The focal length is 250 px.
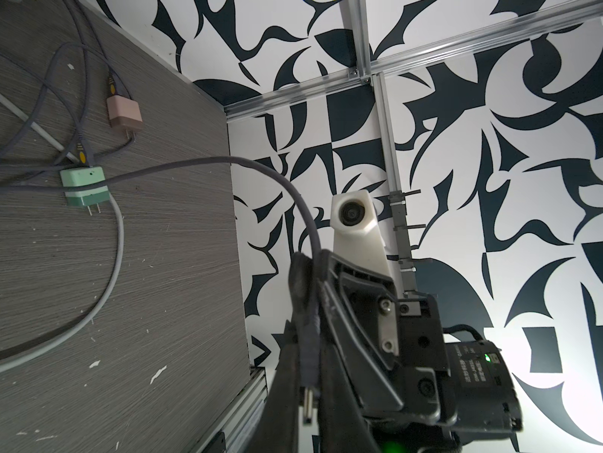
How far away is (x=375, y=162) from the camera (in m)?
0.674

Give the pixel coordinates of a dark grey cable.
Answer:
[210, 161]

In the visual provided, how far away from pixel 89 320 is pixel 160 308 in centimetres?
12.4

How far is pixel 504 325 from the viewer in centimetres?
58.5

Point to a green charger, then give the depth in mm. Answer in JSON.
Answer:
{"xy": [90, 199], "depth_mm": 338}

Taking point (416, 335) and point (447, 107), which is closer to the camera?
point (416, 335)

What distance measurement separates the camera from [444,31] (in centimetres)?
57.8

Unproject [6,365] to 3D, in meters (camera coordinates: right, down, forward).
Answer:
(-0.298, 0.132, 0.263)

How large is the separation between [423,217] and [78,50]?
0.724 m

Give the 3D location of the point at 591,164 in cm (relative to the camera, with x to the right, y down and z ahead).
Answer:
(63.2, -12.7, 53.7)

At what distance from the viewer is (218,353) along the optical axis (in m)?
0.596

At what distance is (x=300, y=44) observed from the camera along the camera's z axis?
582mm

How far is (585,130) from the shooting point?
0.541 m

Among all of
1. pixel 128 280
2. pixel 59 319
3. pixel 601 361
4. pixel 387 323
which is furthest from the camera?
pixel 601 361

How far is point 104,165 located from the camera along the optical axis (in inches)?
15.23

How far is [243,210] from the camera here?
78.3 centimetres

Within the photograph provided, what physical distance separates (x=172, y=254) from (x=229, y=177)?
0.306m

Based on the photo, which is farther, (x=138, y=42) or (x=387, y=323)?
(x=138, y=42)

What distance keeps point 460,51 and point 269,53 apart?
46.8 cm
